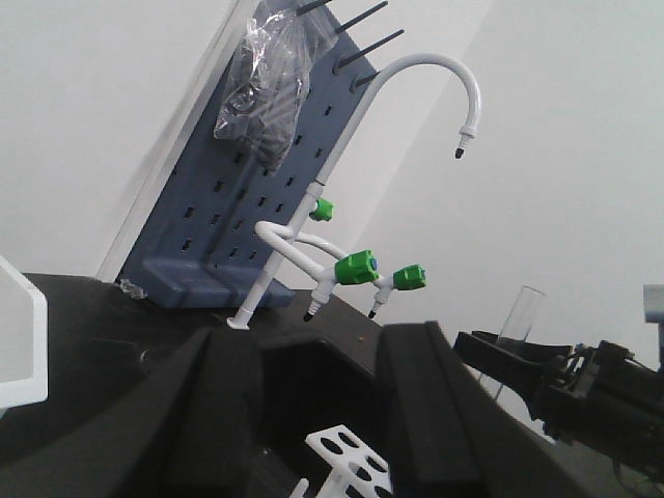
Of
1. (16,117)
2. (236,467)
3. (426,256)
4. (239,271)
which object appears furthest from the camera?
(426,256)

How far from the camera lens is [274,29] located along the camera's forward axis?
2.428 ft

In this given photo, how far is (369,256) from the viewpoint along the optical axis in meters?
0.654

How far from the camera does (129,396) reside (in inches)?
3.40

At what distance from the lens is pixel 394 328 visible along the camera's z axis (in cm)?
11.1

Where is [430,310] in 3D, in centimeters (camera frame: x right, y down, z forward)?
(31.2, 22.9, 138.8)

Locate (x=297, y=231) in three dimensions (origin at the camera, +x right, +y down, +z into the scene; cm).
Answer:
(-3.0, 0.8, 83.2)

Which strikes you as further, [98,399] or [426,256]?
[426,256]

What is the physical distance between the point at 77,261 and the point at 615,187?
3.832 ft

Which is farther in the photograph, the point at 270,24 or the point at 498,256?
the point at 498,256

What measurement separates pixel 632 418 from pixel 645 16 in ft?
4.099

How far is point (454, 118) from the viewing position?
140.5 cm

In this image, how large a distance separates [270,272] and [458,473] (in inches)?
30.51

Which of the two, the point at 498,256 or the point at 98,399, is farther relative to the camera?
the point at 498,256

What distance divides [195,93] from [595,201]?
991 millimetres

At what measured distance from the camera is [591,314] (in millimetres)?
1214

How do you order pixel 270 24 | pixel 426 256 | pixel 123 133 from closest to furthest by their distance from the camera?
pixel 123 133 → pixel 270 24 → pixel 426 256

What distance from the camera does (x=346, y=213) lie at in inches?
52.89

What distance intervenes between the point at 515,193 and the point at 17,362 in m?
1.203

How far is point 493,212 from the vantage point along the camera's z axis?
4.379ft

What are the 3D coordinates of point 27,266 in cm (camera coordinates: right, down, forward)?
(-36.8, 5.0, 66.0)

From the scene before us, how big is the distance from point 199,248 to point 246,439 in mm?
809

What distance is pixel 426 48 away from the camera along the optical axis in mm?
1241
